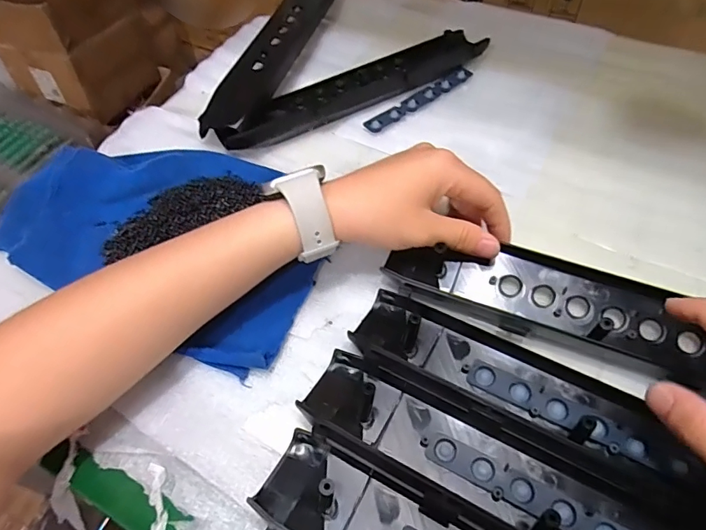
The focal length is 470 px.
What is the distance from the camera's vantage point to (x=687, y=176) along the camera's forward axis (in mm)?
378

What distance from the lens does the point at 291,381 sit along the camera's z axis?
0.987 feet

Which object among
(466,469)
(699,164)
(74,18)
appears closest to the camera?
(466,469)

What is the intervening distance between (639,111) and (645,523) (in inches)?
13.10

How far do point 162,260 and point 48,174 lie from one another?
0.18 m

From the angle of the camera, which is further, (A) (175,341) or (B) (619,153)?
(B) (619,153)

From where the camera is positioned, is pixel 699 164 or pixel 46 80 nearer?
pixel 699 164

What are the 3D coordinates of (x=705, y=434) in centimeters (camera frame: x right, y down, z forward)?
(15.6, 7.5, 20.8)

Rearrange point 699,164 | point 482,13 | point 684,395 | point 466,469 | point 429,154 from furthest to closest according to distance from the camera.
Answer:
point 482,13 > point 699,164 > point 429,154 > point 466,469 > point 684,395

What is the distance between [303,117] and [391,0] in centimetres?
24.1

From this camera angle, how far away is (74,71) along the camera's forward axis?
4.260ft

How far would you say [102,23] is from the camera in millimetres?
1426

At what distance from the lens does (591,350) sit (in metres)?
0.30

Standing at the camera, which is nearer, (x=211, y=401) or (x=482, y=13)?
(x=211, y=401)

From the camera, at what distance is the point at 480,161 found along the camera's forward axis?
38.3cm

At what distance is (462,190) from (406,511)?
0.18 meters

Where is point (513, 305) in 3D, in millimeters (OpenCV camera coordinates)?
(108, 27, 317)

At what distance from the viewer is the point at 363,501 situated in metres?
0.25

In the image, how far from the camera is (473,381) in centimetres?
28.9

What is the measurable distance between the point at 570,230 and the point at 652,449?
6.10 inches

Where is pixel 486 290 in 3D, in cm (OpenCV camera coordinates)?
(9.1, 1.8, 32.1)

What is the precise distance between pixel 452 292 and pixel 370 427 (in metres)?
0.11

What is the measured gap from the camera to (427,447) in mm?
268
